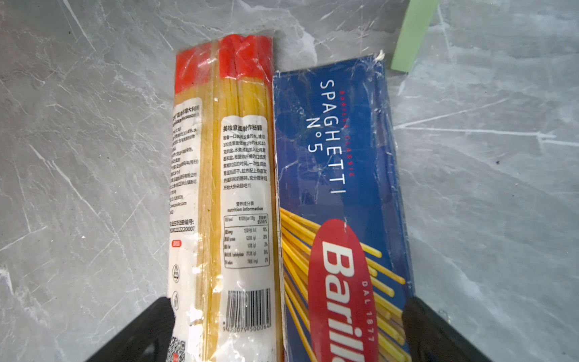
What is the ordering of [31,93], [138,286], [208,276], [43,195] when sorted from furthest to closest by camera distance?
[31,93] → [43,195] → [138,286] → [208,276]

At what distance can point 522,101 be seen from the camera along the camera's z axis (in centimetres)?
14.6

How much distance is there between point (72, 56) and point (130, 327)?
1.004 feet

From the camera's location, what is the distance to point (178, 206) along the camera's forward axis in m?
0.156

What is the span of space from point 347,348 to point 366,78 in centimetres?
13.8

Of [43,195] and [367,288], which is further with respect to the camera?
[43,195]

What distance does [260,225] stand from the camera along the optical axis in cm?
14.2

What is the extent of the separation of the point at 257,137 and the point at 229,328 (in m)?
0.110

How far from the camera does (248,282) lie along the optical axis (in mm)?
135

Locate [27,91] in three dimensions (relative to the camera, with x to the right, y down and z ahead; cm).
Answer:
(-29.5, -9.4, 25.4)

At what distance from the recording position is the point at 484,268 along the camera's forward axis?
0.136m

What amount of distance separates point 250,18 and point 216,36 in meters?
0.035

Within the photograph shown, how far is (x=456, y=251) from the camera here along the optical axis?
140 millimetres

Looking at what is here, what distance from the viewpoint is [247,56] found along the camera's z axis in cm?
16.5

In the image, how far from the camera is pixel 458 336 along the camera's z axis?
7.1 cm

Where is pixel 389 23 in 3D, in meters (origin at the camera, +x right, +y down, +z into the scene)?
(0.078, -0.114, 0.174)

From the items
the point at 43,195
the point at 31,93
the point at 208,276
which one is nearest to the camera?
the point at 208,276

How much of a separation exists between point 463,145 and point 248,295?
0.164m

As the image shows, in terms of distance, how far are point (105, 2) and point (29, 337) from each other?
0.318 meters

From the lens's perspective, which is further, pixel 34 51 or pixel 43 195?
pixel 34 51

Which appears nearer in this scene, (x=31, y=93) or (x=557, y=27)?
(x=557, y=27)

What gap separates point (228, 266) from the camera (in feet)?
0.453

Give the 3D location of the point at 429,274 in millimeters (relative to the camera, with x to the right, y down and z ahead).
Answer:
(87, 55, 141)
